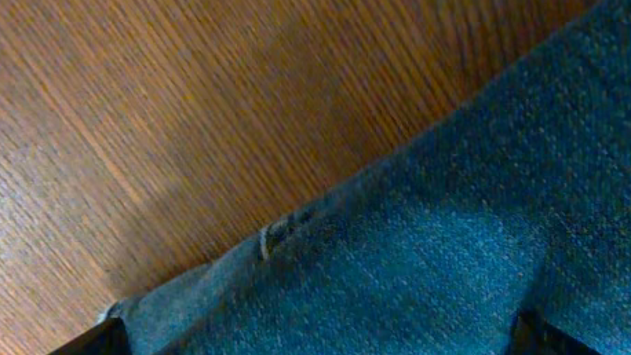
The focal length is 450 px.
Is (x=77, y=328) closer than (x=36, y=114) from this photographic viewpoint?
No

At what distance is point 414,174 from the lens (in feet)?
0.281

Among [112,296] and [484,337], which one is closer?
[484,337]

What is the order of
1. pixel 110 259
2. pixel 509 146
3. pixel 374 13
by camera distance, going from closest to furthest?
1. pixel 509 146
2. pixel 374 13
3. pixel 110 259

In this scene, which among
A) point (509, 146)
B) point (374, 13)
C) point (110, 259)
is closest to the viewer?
point (509, 146)

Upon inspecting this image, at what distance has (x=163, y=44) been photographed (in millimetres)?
124

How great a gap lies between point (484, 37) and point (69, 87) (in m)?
0.116

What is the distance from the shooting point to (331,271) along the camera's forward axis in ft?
0.294

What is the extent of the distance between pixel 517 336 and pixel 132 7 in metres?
0.125

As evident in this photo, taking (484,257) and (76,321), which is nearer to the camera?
(484,257)

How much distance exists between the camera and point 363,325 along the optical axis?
0.297 ft

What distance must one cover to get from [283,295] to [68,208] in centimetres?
8.7

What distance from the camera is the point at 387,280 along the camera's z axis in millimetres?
89

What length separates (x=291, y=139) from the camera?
12.9 centimetres

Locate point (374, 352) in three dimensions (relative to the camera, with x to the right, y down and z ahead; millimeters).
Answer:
(12, 36, 92)

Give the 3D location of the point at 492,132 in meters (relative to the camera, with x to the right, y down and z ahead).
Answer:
(0.033, -0.008, 0.084)

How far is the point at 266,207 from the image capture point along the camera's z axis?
135 millimetres

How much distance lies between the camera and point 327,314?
0.090m

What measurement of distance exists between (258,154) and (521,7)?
0.266 feet

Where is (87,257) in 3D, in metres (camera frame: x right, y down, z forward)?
(-0.074, 0.026, 0.145)

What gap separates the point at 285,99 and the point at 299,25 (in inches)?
0.79

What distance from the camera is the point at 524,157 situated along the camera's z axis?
3.30 inches

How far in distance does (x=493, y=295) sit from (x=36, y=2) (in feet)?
0.453
